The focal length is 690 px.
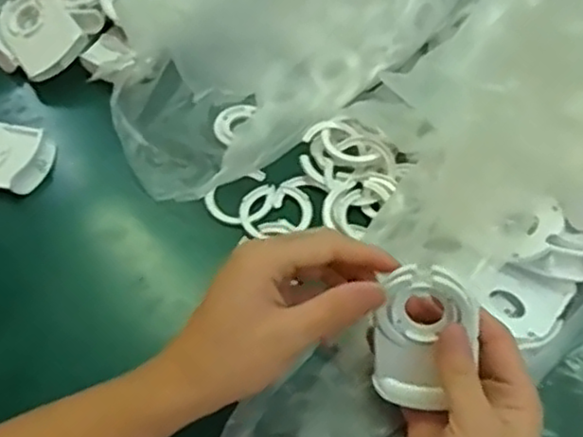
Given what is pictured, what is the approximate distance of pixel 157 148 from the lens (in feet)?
1.733

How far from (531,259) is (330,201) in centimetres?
14.3

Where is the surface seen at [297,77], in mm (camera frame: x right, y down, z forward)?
(5, -111, 536)

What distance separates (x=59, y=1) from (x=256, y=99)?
199mm

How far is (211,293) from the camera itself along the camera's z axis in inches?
14.42

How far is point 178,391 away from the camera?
349mm

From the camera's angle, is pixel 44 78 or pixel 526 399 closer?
pixel 526 399

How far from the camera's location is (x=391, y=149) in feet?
1.728

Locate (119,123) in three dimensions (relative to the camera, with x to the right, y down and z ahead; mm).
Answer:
(-131, -73, 522)

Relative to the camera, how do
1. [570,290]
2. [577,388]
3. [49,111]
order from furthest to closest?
[49,111]
[570,290]
[577,388]

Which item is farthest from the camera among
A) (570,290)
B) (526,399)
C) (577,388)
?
(570,290)

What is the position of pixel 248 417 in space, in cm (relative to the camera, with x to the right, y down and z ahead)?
(-2.5, 11.5, 39.8)

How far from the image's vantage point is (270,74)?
532 millimetres

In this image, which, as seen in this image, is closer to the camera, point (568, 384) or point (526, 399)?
point (526, 399)

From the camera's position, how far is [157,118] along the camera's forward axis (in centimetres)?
55.2

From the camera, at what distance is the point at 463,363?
1.190 ft

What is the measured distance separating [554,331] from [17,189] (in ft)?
1.267

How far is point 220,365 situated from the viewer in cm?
34.8

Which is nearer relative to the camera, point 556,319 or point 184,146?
point 556,319

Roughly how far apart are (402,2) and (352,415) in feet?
1.075

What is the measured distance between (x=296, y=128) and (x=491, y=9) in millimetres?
173

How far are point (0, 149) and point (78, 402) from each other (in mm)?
252

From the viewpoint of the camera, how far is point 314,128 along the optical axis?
0.522 metres
